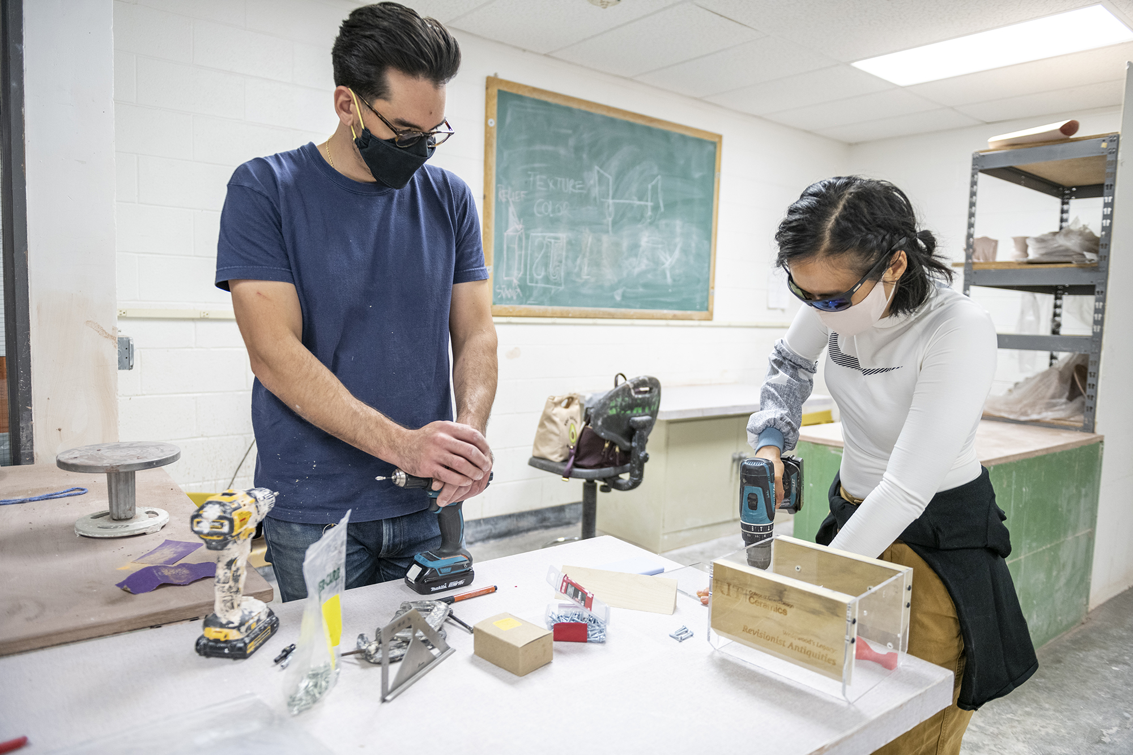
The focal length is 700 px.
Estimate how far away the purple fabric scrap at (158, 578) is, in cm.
108.4
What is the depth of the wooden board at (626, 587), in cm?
115.7
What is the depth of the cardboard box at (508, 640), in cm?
90.5
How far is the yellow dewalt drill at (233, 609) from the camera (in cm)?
89.7
